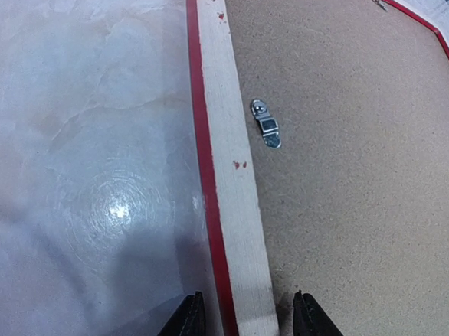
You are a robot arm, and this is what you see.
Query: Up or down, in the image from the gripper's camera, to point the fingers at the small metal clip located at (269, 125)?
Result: up
